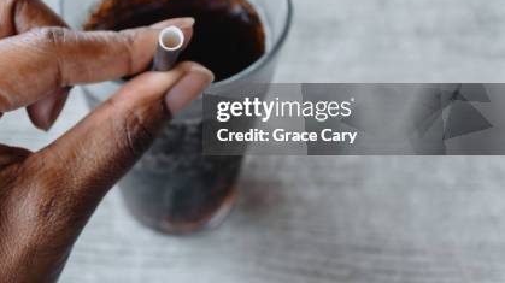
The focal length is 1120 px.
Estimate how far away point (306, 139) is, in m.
0.430
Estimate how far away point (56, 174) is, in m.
0.321
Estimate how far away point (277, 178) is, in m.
0.437
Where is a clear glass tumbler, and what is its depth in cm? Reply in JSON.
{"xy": [177, 149], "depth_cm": 37.9}
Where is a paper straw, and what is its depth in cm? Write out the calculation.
Position in the image: (168, 48)
Endpoints: (159, 70), (176, 27)
Size in the image = √((176 - 159)² + (70 - 27)²) = 46 px
Actual size ≈ 1.4 cm
Depth = focal length × actual size / size in the image = 1120 × 1.4 / 46 = 34.1 cm
